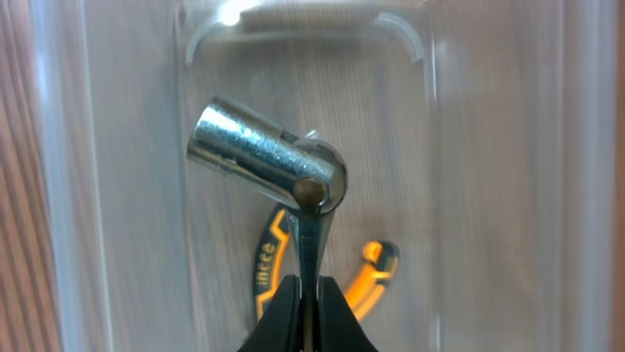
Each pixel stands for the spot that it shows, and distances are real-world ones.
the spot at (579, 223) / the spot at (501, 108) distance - 104 millimetres.
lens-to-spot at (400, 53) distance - 202 millimetres.
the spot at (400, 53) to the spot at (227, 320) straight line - 203 millimetres.
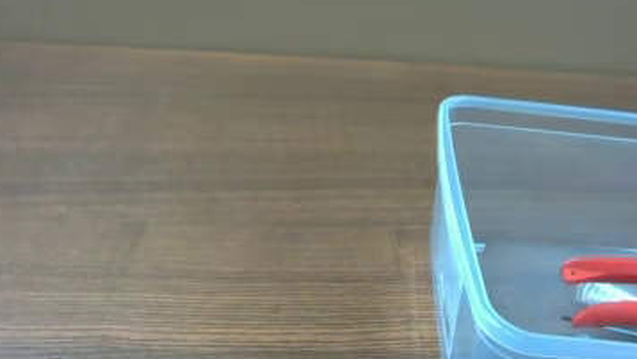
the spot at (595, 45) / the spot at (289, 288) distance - 481 millimetres.
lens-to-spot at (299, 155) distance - 460 millimetres.
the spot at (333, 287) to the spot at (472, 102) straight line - 136 millimetres.
